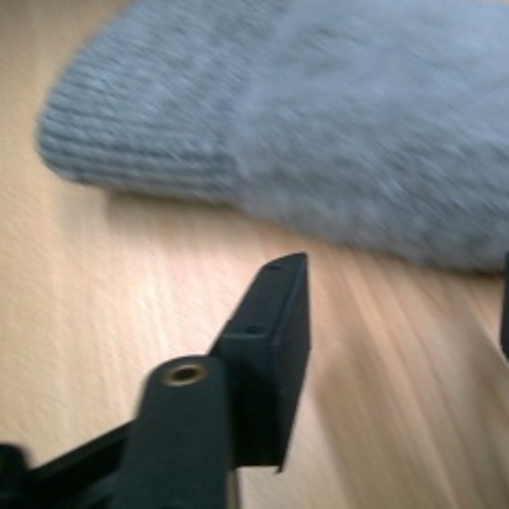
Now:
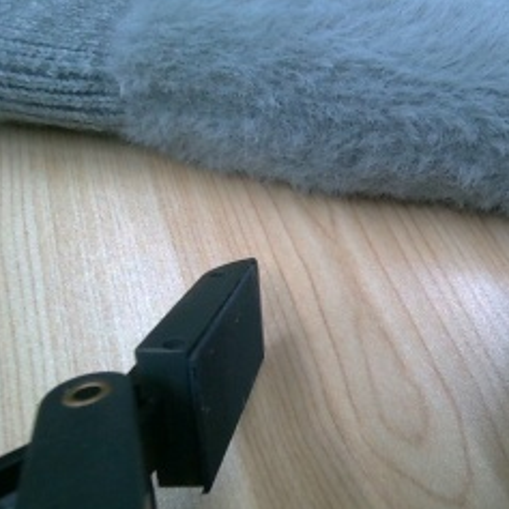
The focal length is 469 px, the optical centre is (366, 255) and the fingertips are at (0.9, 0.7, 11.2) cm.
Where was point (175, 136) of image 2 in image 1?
[292, 214]
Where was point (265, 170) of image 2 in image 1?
[379, 245]
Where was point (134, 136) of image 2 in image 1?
[249, 211]
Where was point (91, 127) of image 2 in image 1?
[207, 201]
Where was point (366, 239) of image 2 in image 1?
[481, 313]
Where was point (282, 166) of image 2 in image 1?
[398, 243]
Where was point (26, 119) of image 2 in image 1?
[147, 192]
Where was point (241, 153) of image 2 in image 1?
[357, 230]
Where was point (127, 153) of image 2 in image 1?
[237, 223]
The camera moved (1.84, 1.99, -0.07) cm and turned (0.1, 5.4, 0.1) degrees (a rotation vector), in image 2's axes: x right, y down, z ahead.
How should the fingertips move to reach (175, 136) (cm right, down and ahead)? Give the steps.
In image 1: (292, 214)
Lens distortion: small
Corrected for the turn = (292, 214) rotated by (-0.1, -5.4, -0.1) degrees = (246, 214)
Parallax in y = 214 - 136 = 78 px
Pixels from centre = 214 - 255 = -41 px
Depth = (focal length * move down - pixels from centre * move ahead) / parallax = (469 * 1.99 - (-41) * (-0.07)) / 78 = (933.31 - 2.87) / 78 = 930.44 / 78 = 11.9 cm
Right of the camera = (x - centre x) * depth / focal length = (175 - 366) * 11.9 / 469 = -4.8 cm
Down from the camera = (y - centre y) * depth / focal length = (136 - 255) * 11.9 / 469 = -3.0 cm
Offset = (right, down, depth) - fingertips = (-4.8, -3.0, 11.9) - (0.9, 0.7, 11.2) = (-5.7, -3.7, 0.7) cm
Between the fingers? no
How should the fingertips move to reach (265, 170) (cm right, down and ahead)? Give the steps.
In image 1: (379, 245)
Lens distortion: small
Corrected for the turn = (379, 245) rotated by (-0.1, -5.4, -0.1) degrees = (335, 246)
Parallax in y = 246 - 170 = 76 px
Pixels from centre = 246 - 255 = -9 px
Depth = (focal length * move down - pixels from centre * move ahead) / parallax = (469 * 1.99 - (-9) * (-0.07)) / 76 = (933.31 - 0.63) / 76 = 932.68 / 76 = 12.3 cm
Right of the camera = (x - centre x) * depth / focal length = (265 - 366) * 12.3 / 469 = -2.6 cm
Down from the camera = (y - centre y) * depth / focal length = (170 - 255) * 12.3 / 469 = -2.2 cm
Offset = (right, down, depth) - fingertips = (-2.6, -2.2, 12.3) - (0.9, 0.7, 11.2) = (-3.5, -2.9, 1.1) cm
Between the fingers? no
